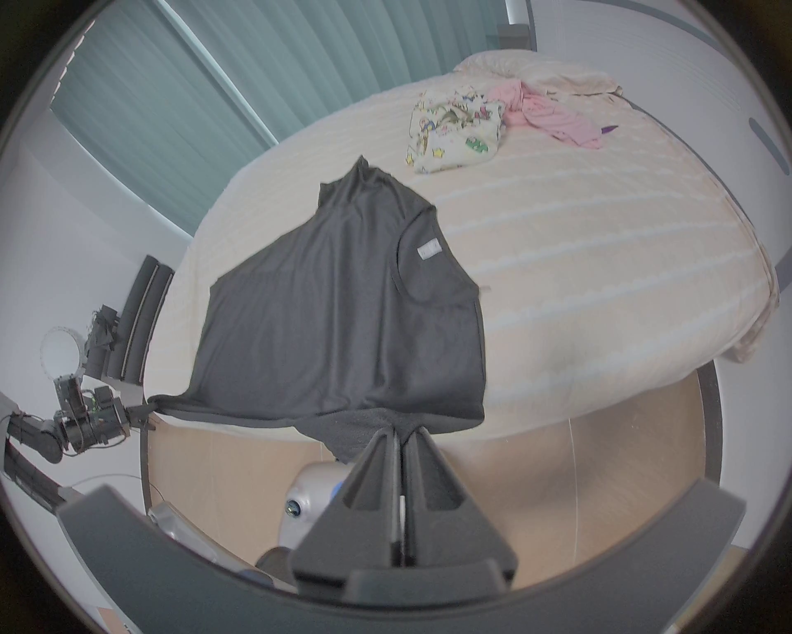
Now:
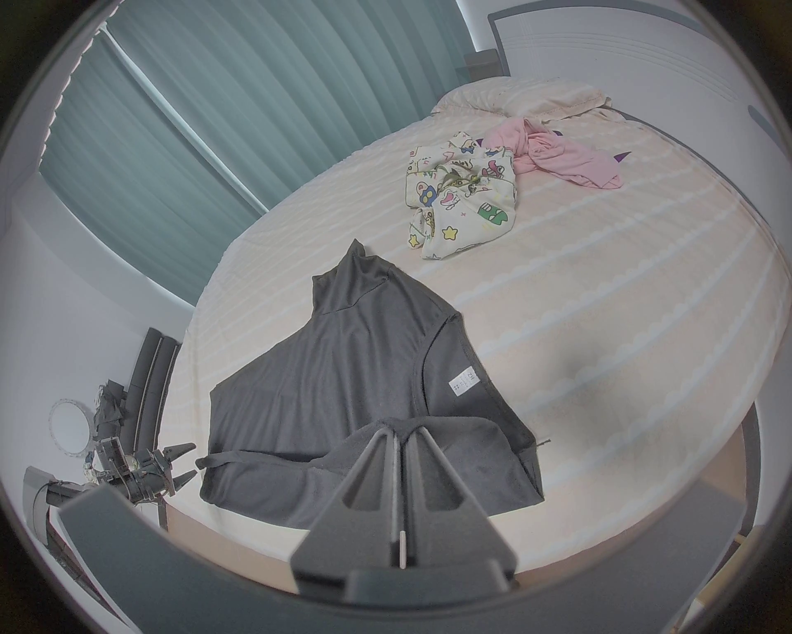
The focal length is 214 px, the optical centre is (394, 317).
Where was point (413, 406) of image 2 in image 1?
[387, 267]
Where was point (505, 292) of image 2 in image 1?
[474, 197]
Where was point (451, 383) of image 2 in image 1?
[418, 249]
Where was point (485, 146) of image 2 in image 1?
[485, 98]
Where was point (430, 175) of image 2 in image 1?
[432, 112]
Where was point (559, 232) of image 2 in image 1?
[529, 166]
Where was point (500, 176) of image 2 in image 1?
[488, 118]
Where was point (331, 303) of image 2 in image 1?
[333, 202]
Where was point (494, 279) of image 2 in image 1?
[467, 188]
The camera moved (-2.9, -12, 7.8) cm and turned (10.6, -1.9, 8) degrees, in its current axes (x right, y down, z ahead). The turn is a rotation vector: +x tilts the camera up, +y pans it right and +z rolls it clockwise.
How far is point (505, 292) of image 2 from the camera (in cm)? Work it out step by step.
Same point in image 1: (474, 197)
Lens distortion: too large to triangulate
Depth ≈ 26.1 cm
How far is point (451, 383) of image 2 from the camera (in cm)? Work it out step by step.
Same point in image 1: (418, 249)
Lens distortion: small
With the camera's turn undone = (418, 249) rotated by (-10.6, 1.9, -8) degrees = (417, 287)
Parallax in y = 287 − 383 = -96 px
Pixels from centre = 287 − 317 = -30 px
Depth = (focal length × move down − pixels from centre × move ahead) ÷ parallax = (214 × (-12) − (-30) × 7.8) ÷ (-96) = (-2568 − (-234)) ÷ (-96) = -2334 ÷ (-96) = 24.3 cm
